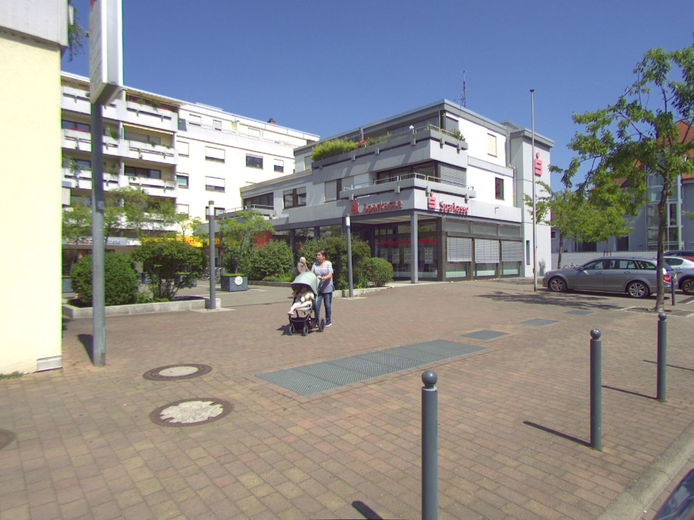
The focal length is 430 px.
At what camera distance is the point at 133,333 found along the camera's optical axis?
8091 millimetres

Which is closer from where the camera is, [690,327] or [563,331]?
[563,331]

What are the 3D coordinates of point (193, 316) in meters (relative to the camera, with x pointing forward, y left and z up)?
(10.75, 3.78, -1.34)

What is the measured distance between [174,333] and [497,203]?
71.6 feet

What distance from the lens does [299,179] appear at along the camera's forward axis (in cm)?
3029

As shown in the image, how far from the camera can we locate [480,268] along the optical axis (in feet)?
81.7

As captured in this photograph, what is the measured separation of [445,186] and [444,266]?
394 centimetres

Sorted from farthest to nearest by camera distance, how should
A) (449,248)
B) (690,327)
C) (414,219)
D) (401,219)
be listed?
(401,219), (449,248), (414,219), (690,327)

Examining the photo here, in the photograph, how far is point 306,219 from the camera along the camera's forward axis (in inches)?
1044

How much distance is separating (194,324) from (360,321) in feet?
11.5

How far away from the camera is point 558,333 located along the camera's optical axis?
821cm

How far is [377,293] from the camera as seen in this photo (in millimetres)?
17087

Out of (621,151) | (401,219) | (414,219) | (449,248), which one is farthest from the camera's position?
(401,219)

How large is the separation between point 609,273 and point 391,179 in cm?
1284

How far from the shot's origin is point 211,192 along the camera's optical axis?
40.2 m

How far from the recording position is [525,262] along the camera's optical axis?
1093 inches

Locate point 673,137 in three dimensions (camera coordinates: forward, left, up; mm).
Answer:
(11425, -8911, 3224)

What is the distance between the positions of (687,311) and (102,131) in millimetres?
13832

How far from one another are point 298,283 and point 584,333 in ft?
18.3

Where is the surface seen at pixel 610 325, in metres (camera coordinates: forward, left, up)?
(9.04, -5.63, -1.35)

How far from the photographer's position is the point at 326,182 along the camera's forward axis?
92.7ft

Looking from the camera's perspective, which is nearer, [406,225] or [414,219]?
[414,219]

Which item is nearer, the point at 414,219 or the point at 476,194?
the point at 414,219
